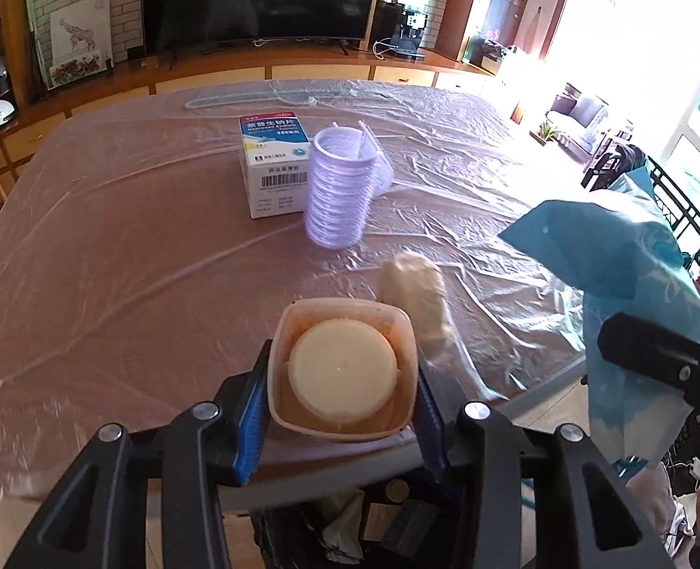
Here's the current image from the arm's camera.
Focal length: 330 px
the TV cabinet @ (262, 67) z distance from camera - 129.8 cm
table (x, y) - (101, 270)
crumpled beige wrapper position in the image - (414, 291)
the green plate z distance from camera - no green plate visible
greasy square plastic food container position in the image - (342, 366)
